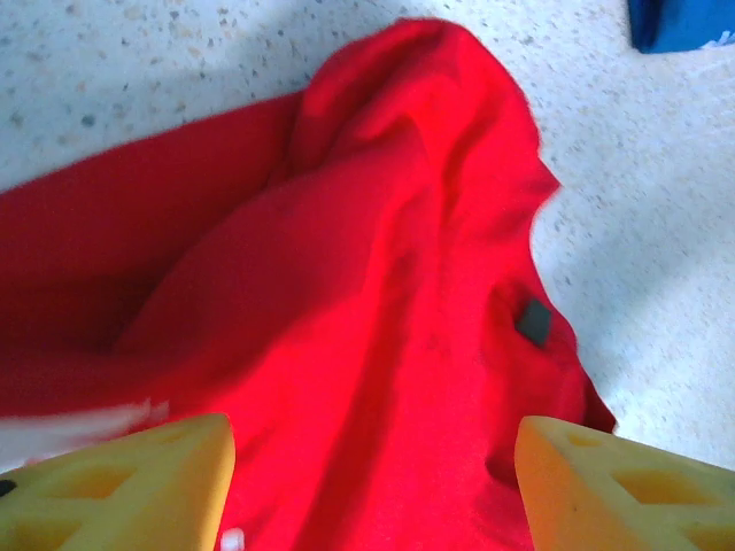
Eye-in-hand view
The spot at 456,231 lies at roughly six inches from the camera.
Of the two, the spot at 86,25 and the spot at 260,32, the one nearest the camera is the spot at 86,25.
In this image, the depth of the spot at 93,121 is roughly five inches.
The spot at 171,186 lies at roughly five inches from the camera.
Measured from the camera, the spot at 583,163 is ten inches away.
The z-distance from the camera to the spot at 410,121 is five inches.
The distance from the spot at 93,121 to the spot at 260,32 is two inches.
